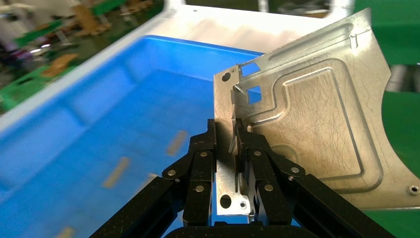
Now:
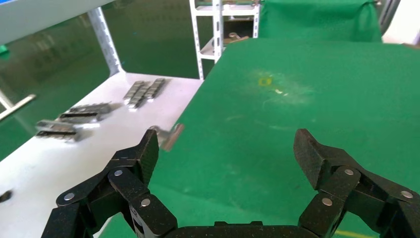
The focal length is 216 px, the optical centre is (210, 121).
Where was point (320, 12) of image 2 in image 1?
out of view
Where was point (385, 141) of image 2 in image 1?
out of view
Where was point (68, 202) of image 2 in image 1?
on the gripper
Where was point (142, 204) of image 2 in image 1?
on the gripper
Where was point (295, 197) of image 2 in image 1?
out of view
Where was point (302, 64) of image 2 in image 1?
out of view
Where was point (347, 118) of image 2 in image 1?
out of view
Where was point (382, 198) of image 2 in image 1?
on the gripper
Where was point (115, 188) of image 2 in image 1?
on the gripper
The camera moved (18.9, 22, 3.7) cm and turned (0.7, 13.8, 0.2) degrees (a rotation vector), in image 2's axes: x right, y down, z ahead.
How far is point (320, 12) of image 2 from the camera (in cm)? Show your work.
Match in image 1: out of view, so can't triangulate
Depth ~ 124.5 cm
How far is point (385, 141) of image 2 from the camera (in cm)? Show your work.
Match in image 1: out of view, so can't triangulate
Depth ~ 39.2 cm
